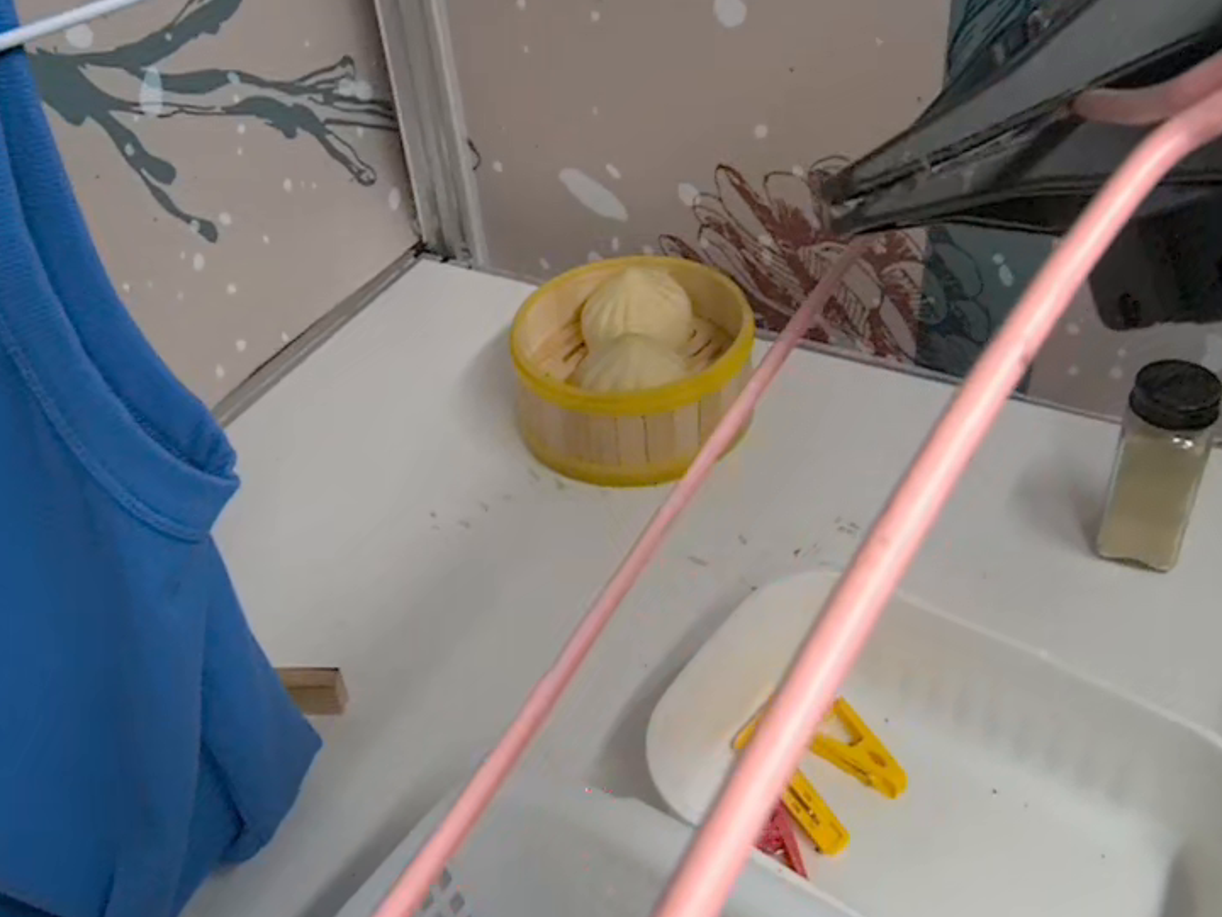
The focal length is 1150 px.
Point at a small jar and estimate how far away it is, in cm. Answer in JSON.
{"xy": [1177, 393], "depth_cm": 58.9}
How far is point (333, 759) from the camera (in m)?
0.604
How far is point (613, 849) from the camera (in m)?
0.436
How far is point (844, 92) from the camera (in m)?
0.784
